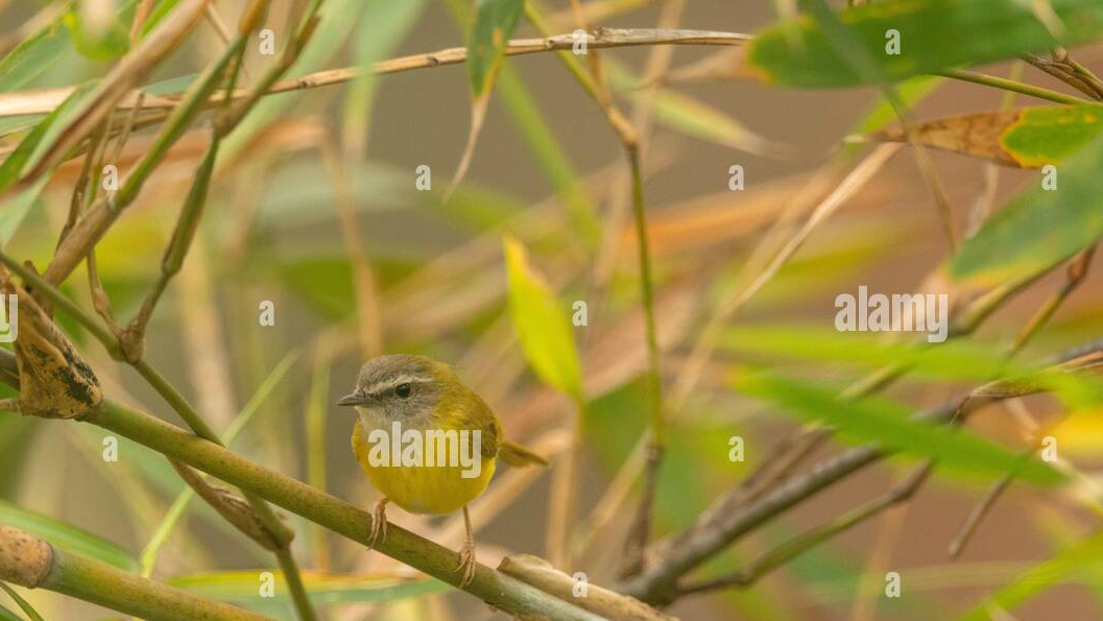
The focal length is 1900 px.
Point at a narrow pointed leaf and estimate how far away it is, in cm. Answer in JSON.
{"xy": [542, 325], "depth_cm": 60.5}
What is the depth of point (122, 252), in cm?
79.4
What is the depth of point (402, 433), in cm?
71.5
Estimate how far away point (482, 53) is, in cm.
46.9
